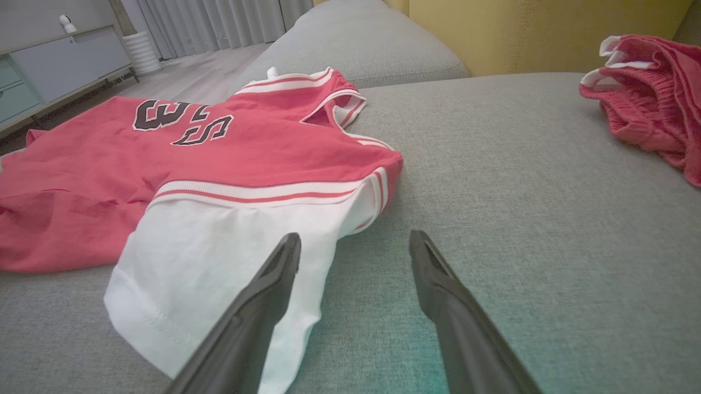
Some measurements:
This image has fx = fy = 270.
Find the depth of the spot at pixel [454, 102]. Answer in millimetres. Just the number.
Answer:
285
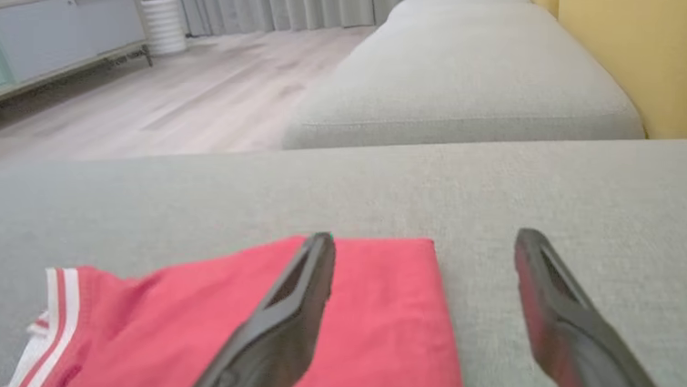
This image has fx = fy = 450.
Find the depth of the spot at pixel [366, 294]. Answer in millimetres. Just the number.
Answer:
224
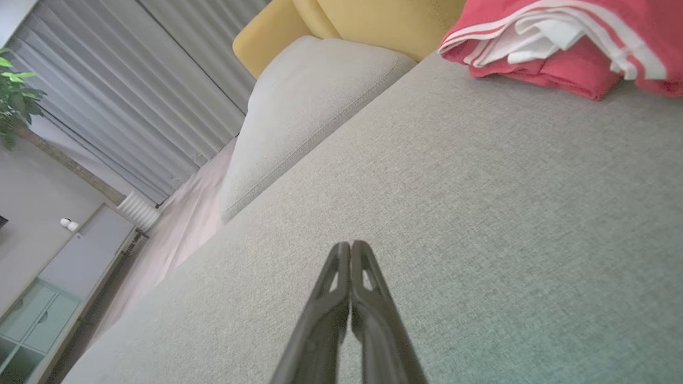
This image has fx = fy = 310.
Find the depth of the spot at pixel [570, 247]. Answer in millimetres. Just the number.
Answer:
140
